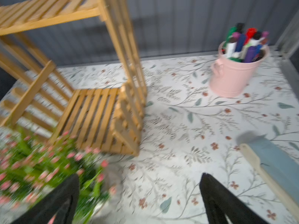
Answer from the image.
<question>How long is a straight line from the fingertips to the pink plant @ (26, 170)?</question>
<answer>23.5 cm</answer>
